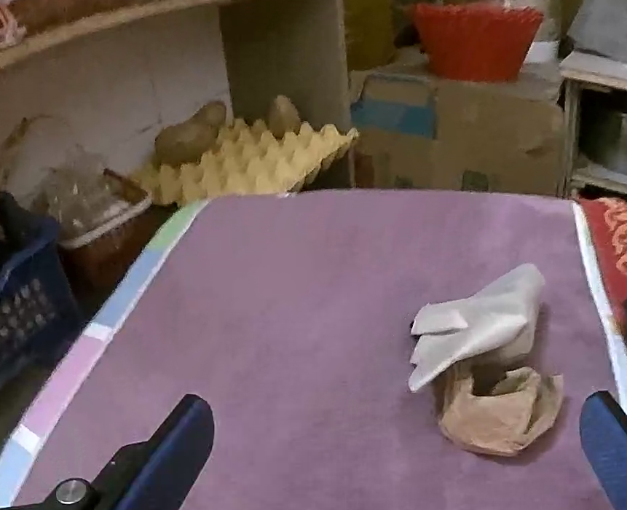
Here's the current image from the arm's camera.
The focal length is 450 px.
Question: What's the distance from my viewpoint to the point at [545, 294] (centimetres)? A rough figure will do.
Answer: From where the picture was taken, the point at [545, 294] is about 27 cm away.

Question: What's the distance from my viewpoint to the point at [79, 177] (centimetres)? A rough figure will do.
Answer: From where the picture was taken, the point at [79, 177] is about 50 cm away.

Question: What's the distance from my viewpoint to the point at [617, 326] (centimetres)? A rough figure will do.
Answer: From where the picture was taken, the point at [617, 326] is about 23 cm away.

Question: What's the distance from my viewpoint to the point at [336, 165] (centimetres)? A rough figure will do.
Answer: From where the picture was taken, the point at [336, 165] is about 77 cm away.

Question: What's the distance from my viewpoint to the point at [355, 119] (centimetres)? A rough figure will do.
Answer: From where the picture was taken, the point at [355, 119] is about 74 cm away.

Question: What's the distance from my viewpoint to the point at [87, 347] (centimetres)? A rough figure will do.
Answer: From where the picture was taken, the point at [87, 347] is about 30 cm away.

